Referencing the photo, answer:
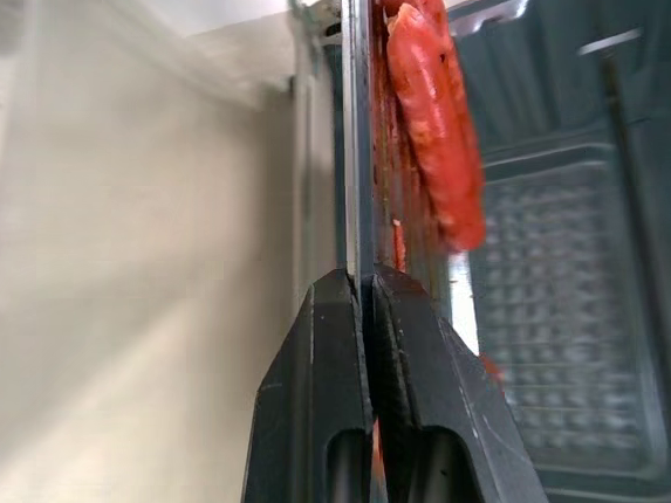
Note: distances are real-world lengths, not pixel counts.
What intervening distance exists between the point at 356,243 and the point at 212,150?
154 millimetres

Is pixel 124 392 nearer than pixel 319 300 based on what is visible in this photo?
No

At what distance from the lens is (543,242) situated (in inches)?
12.00

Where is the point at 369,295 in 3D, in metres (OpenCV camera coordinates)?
(0.006, 0.008, 0.085)

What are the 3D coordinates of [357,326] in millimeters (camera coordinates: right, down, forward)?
(3, 11, 71)

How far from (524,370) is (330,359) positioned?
0.903ft

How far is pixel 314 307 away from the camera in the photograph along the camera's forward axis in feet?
0.247

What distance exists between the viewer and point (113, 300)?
0.157 m

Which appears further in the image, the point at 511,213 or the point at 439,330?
the point at 511,213

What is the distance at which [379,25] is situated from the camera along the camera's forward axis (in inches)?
4.91

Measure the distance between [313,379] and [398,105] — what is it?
0.090 metres

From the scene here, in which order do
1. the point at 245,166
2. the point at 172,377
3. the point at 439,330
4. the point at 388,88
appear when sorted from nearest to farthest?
the point at 439,330, the point at 388,88, the point at 172,377, the point at 245,166

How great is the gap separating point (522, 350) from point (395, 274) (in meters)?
0.251

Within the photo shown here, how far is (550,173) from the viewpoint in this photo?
0.306m

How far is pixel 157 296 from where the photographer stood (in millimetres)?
175

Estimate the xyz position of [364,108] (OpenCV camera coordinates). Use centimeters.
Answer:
(0.6, -3.1, 10.1)

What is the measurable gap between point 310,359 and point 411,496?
2.3 cm

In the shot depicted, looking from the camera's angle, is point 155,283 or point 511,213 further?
point 511,213

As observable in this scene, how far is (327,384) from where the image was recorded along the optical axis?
62 mm

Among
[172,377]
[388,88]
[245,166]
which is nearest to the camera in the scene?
[388,88]

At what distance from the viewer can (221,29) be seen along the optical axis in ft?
0.793

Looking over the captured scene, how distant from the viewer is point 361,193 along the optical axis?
0.091m

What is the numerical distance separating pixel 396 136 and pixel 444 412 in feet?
0.276
